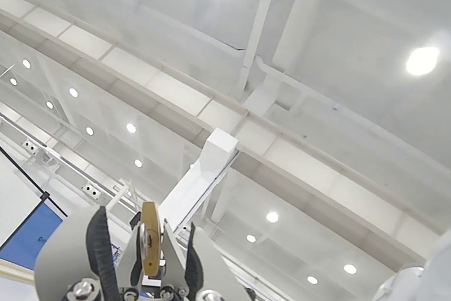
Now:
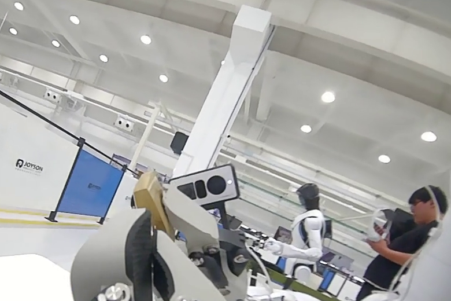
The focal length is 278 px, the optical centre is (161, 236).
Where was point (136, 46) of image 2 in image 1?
[121, 131]
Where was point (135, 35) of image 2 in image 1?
[123, 122]
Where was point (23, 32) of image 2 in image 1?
[23, 86]
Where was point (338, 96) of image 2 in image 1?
[280, 219]
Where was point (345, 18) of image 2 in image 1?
[294, 160]
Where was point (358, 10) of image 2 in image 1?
[305, 157]
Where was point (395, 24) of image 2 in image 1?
[331, 174]
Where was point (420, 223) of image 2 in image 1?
out of view
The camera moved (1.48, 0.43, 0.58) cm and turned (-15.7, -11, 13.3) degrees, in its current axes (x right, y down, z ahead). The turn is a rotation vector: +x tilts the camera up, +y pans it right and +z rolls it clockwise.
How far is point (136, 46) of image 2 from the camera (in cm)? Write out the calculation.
In image 1: (121, 131)
Lens distortion: too large to triangulate
Depth by eye ~ 631.6 cm
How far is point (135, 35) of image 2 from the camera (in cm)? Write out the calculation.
In image 1: (123, 122)
Lens distortion: too large to triangulate
Depth by eye ~ 599.1 cm
